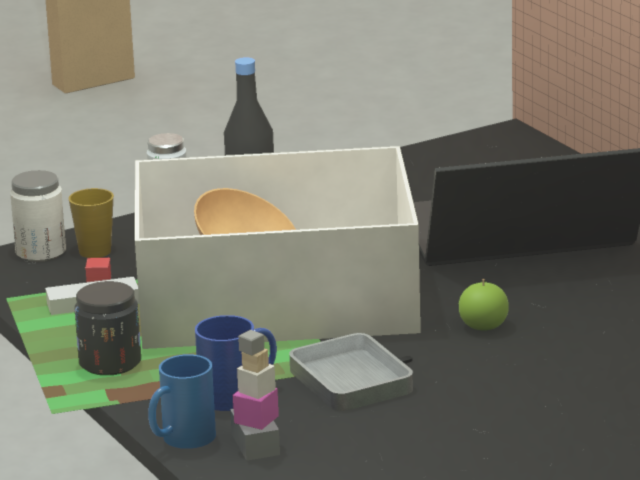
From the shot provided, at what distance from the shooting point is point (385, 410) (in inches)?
140.76

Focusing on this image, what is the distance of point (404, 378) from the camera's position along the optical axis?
360.3 cm

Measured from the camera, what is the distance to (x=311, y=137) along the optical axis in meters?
6.394

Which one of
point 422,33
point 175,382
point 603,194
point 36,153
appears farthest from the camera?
point 422,33

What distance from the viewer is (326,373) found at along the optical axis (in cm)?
367.5

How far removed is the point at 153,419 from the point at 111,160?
2.892 metres

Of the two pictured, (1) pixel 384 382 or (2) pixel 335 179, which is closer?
(1) pixel 384 382

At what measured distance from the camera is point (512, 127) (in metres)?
4.513

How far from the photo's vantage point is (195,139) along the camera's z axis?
21.023 ft

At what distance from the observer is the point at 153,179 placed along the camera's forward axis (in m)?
3.987

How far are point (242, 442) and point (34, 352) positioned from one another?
448 mm

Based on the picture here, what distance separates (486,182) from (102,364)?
638mm

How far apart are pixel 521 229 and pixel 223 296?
19.91 inches

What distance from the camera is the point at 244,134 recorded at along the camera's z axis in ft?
13.105

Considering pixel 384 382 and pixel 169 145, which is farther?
pixel 169 145

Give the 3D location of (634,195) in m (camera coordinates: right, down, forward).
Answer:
(0.473, -0.067, 3.961)

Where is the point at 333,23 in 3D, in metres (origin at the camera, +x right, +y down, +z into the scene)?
(0.037, -0.588, 7.156)
